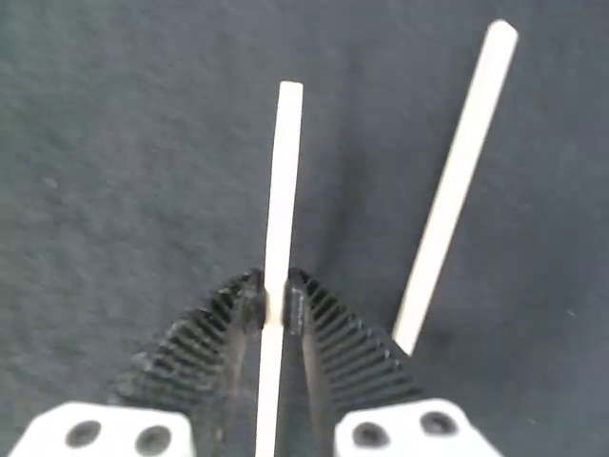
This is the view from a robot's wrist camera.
range offset the surface at <545, 303> behind the chopstick at <284, 182>	4.1 cm
depth at the surface at <20, 74>	12.1 cm
the surface at <137, 250> observed depth	13.6 cm
range the surface at <20, 74> to the chopstick at <284, 182>	8.1 cm
deeper object, the surface at <349, 425> vs the surface at <387, 18>	the surface at <387, 18>
camera-to-surface at <156, 33> distance	11.9 cm
the surface at <405, 189> depth estimate	13.7 cm
